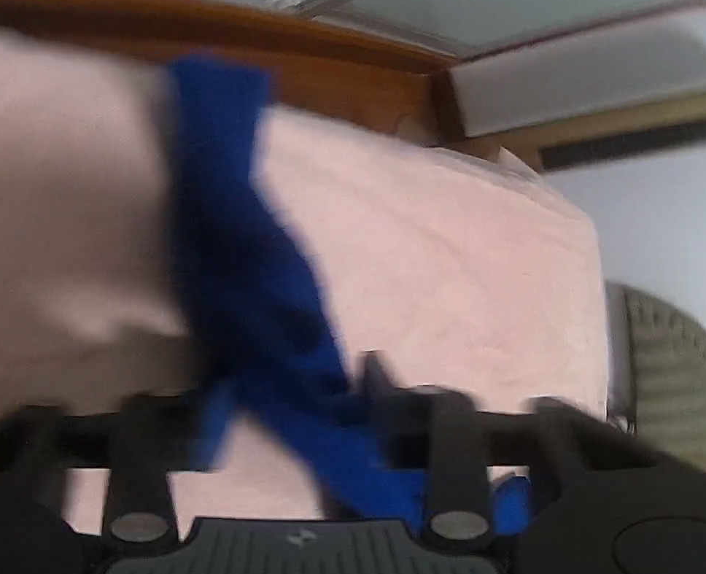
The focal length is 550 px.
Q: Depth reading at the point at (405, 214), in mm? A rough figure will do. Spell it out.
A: two hundred fifty-seven millimetres
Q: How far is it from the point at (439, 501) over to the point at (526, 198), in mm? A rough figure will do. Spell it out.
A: four hundred thirteen millimetres
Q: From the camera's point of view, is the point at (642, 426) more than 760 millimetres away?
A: yes
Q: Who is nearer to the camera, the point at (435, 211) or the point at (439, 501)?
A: the point at (439, 501)
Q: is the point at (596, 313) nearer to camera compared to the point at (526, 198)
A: no
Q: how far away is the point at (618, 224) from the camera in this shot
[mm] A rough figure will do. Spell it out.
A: one thousand four hundred seventeen millimetres
